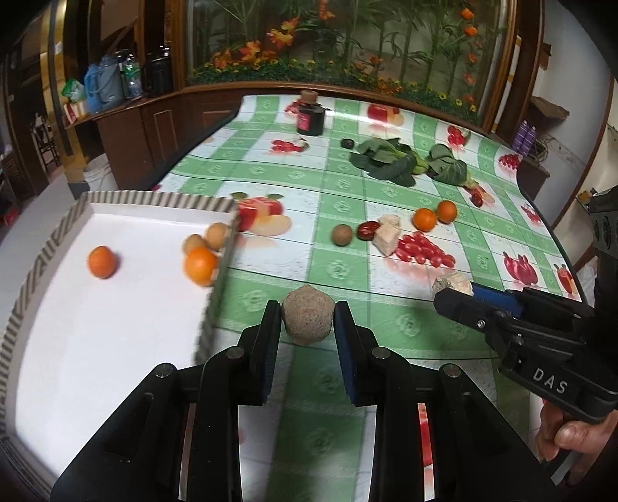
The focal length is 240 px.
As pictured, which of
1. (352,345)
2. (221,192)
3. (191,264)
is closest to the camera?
(352,345)

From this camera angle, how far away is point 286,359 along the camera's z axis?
16.4 cm

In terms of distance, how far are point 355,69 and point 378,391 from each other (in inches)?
53.54

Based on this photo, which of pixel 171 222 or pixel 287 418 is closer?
pixel 287 418

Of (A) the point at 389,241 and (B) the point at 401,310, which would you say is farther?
(A) the point at 389,241

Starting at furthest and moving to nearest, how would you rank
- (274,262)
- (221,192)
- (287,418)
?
(221,192) → (274,262) → (287,418)

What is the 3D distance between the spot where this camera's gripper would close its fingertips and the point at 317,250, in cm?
11.7

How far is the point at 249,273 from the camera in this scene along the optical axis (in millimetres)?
215

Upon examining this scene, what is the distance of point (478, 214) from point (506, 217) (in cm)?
9.4

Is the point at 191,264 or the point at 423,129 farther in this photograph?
the point at 423,129

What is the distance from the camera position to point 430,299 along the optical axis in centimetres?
21.1

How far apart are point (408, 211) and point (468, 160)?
0.370 metres

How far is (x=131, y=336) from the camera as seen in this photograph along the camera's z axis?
0.491ft

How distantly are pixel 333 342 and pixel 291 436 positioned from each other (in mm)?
81

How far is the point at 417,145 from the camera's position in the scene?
18.81 inches

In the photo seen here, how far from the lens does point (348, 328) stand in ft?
0.317

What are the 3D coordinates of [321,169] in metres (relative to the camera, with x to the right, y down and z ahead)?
(0.023, -0.127, 0.350)

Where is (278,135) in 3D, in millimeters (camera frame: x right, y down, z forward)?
(-56, -233, 434)

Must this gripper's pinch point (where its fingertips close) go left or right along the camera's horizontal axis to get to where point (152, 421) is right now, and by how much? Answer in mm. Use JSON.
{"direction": "left", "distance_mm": 42}

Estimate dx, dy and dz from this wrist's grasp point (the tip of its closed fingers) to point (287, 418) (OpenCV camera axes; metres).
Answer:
(-0.013, 0.080, 0.004)

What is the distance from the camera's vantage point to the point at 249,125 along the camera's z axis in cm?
47.1

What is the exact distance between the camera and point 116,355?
0.135m

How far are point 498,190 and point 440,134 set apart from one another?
0.198 metres

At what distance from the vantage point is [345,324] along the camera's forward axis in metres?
0.099

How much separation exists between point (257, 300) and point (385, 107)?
1.701 ft

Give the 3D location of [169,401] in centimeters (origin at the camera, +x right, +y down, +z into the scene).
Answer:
(-4.1, 4.5, 5.3)

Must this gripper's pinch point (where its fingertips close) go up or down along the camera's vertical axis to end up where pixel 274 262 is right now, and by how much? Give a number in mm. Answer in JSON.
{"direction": "up", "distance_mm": 25}
